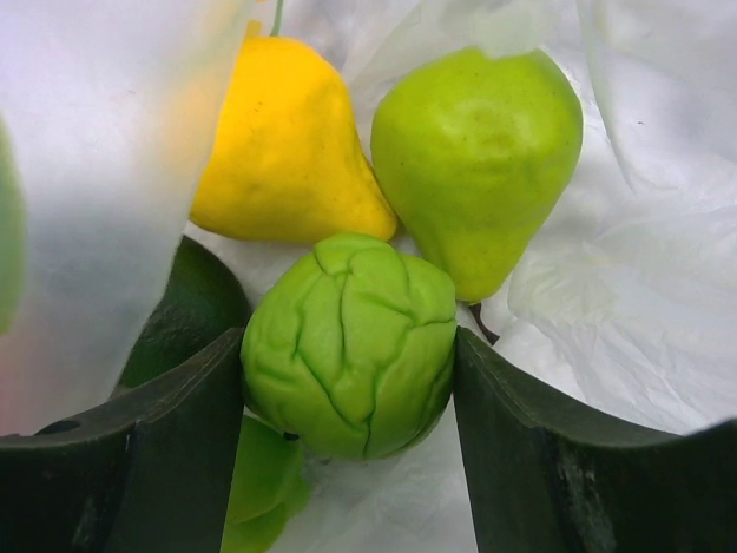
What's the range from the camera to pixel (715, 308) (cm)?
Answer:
It's roughly 18.9 cm from the lens.
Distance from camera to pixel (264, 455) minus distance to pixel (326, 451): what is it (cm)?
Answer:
by 2.3 cm
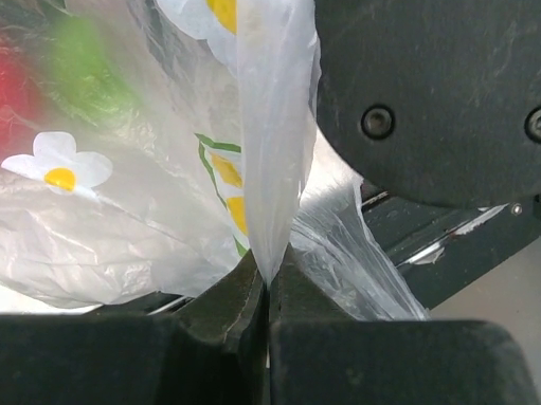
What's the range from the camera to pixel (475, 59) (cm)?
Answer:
It's roughly 6.2 cm from the lens.
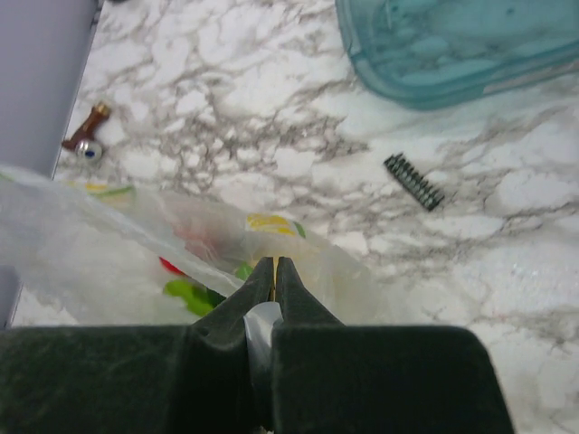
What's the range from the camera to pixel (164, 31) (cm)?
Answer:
It's roughly 60.5 cm from the lens.
